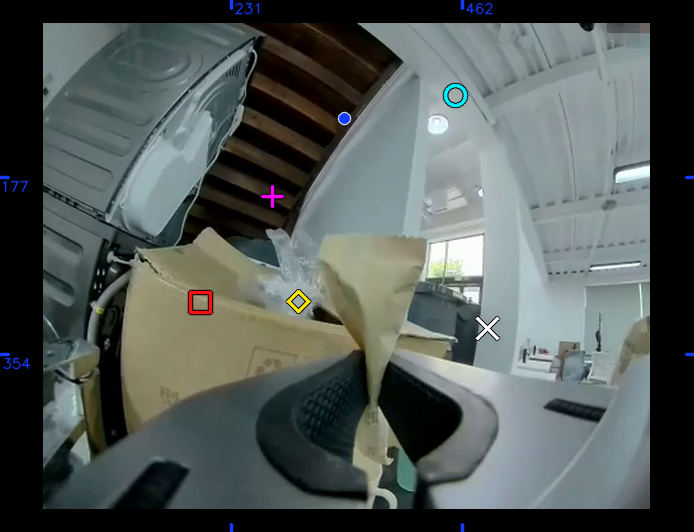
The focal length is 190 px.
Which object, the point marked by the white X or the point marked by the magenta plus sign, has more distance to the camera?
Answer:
The point marked by the magenta plus sign
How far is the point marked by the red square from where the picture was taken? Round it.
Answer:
0.17 m
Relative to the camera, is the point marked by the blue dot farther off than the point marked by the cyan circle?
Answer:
Yes
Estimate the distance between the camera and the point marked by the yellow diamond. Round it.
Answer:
0.34 m
